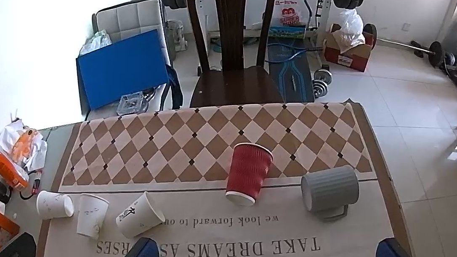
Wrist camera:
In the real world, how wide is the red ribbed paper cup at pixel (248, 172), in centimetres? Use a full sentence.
To grasp the red ribbed paper cup at pixel (248, 172), the gripper must open about 7.8cm.
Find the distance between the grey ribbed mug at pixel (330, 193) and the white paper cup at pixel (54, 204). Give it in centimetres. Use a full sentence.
Measured in 3D, the distance from the grey ribbed mug to the white paper cup at pixel (54, 204) is 64.2cm.
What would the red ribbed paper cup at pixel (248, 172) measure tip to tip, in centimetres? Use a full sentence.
The overall length of the red ribbed paper cup at pixel (248, 172) works out to 12.8cm.
